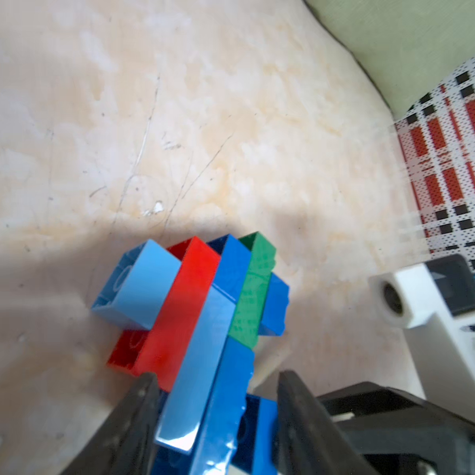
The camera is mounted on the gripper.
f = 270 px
Along the approach axis only, how far from the fingertips to the heart at pixel (202, 312)?
35 mm
What left-right and up-down translation of the end effector aligns it with the heart at pixel (202, 312), leaving depth alone?
left by 6 mm; up by 0 mm
